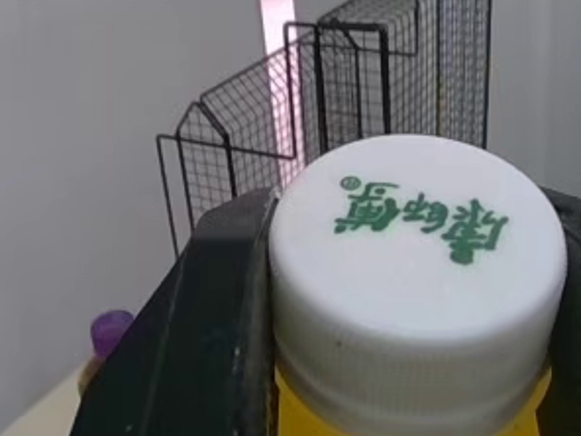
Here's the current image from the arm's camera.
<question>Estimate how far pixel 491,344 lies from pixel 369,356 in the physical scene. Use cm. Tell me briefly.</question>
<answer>Just about 1.1 centimetres.</answer>
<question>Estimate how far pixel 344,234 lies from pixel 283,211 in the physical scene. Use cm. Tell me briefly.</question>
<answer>Just about 0.8 centimetres.</answer>
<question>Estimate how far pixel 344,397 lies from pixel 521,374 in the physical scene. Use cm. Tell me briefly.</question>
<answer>Just about 1.7 centimetres.</answer>
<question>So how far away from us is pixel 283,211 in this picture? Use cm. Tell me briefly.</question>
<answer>Estimated at 8.5 centimetres.</answer>
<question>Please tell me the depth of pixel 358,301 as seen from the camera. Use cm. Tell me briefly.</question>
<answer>The depth is 7.5 centimetres.</answer>
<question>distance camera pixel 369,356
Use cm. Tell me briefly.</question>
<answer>Pixel 369,356 sits about 7.4 centimetres away.</answer>
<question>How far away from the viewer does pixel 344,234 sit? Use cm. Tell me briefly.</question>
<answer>Close to 8.2 centimetres.</answer>
